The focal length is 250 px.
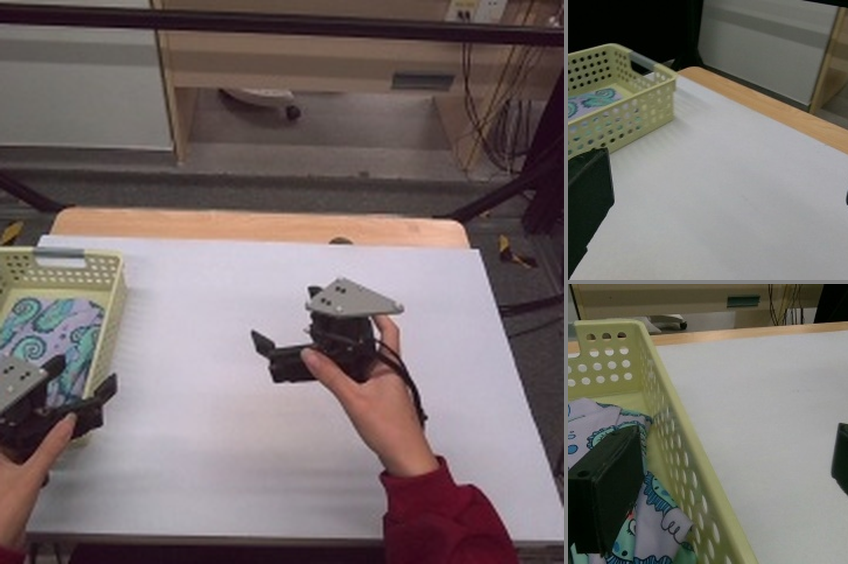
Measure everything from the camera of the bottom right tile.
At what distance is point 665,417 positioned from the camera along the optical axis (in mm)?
184

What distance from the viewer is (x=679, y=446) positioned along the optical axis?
0.16 m

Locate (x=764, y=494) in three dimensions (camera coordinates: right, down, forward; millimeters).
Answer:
(47, 58, 208)

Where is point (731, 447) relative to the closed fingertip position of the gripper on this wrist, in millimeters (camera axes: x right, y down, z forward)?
(12, 16, 133)

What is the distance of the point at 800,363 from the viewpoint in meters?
0.39

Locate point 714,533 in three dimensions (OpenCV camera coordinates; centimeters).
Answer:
(0.3, 4.9, 11.4)

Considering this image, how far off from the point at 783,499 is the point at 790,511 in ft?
0.04

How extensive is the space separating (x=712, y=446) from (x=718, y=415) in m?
0.05

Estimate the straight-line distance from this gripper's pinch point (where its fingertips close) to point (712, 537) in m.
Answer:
0.05

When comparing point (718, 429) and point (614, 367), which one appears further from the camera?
point (614, 367)

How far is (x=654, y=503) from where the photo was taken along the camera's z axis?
15.9 cm

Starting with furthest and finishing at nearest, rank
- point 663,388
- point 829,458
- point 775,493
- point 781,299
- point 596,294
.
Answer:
1. point 781,299
2. point 596,294
3. point 829,458
4. point 775,493
5. point 663,388

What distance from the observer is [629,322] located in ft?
0.85

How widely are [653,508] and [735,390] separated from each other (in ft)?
0.67

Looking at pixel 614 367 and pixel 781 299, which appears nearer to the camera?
pixel 614 367

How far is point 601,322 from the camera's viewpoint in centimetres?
25.5

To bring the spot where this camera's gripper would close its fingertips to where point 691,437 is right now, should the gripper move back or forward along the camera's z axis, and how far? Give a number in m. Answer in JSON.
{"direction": "forward", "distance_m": 0.024}

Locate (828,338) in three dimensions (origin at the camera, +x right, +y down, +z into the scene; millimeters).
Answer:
(233, -166, 484)

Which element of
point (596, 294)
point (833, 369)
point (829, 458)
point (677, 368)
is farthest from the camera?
point (596, 294)

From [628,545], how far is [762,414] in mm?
201

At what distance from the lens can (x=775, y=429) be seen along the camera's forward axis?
271 millimetres

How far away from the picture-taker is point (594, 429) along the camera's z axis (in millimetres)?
208

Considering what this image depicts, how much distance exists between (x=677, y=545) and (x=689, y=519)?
16 millimetres

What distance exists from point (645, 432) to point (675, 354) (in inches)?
7.51

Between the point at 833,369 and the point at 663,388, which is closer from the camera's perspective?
the point at 663,388

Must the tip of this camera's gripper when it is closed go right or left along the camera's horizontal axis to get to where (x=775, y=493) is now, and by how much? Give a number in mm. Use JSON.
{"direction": "right", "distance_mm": 45}

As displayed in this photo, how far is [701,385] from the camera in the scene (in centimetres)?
33.0
